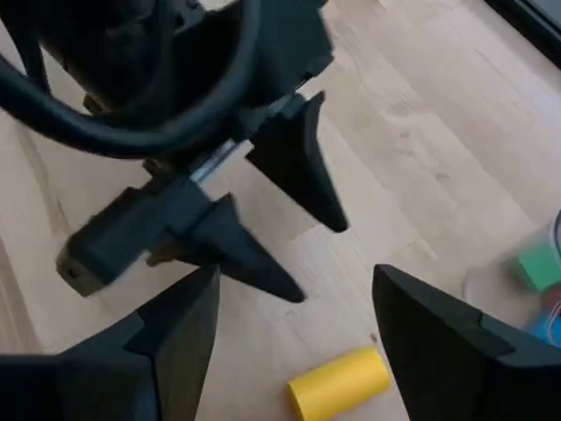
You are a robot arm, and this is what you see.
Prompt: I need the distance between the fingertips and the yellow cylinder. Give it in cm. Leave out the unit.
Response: 15.7

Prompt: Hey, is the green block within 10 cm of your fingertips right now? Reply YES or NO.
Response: NO

